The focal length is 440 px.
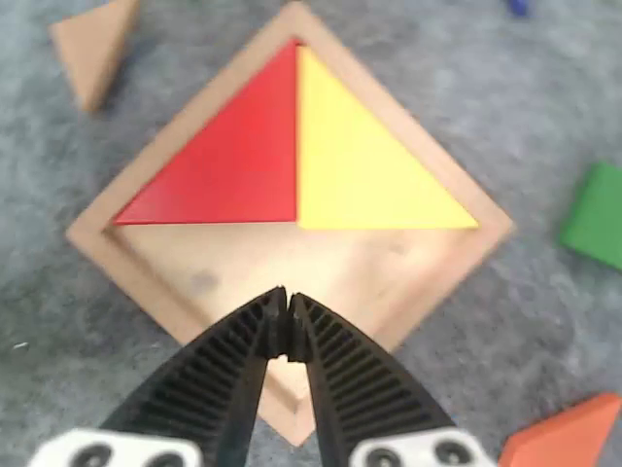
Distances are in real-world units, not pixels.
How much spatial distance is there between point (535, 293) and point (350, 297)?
0.077 meters

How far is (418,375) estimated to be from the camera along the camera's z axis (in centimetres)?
18.1

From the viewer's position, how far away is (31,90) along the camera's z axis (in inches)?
6.64

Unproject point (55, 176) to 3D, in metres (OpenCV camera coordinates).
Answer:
(-0.102, -0.022, 0.170)

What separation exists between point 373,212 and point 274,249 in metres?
0.042

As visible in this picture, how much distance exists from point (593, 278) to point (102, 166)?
0.203 meters

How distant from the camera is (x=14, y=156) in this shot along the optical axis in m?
0.169

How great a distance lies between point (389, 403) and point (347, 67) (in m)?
0.124

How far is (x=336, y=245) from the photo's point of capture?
6.88 inches

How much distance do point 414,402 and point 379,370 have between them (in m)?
0.011

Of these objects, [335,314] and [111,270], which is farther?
[111,270]

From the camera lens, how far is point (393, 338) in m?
0.173

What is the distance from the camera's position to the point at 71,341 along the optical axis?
6.82 inches

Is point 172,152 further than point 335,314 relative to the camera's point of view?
Yes

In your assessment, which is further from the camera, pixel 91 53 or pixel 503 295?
pixel 503 295

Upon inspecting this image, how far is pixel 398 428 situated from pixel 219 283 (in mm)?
108

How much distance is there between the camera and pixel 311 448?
0.180 metres

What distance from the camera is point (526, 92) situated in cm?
17.8

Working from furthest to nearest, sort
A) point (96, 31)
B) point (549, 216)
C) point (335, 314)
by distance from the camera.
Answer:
1. point (549, 216)
2. point (96, 31)
3. point (335, 314)

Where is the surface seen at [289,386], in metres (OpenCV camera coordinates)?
(-0.013, 0.062, 0.178)

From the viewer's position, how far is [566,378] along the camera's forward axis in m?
0.183

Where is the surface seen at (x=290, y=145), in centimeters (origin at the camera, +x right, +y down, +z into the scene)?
(-1.1, -3.3, 16.6)

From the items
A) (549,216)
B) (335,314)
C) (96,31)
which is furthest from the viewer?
(549,216)
